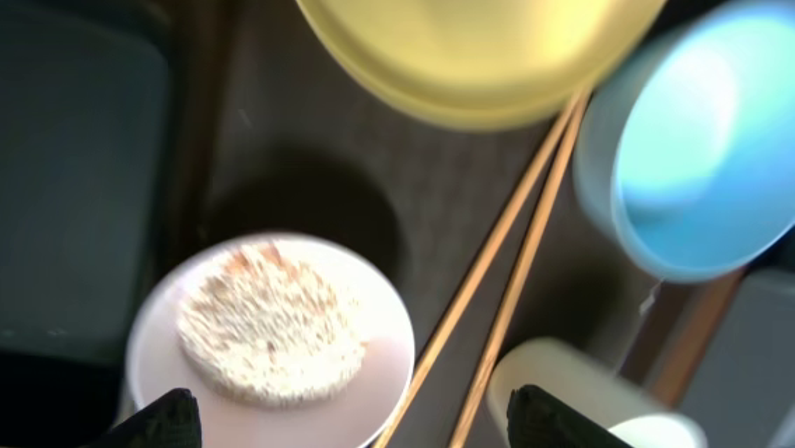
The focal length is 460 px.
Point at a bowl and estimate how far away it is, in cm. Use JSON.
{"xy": [268, 444], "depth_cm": 22.6}
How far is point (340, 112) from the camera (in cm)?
21.2
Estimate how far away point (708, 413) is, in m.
0.299
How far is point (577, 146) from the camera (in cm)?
23.6
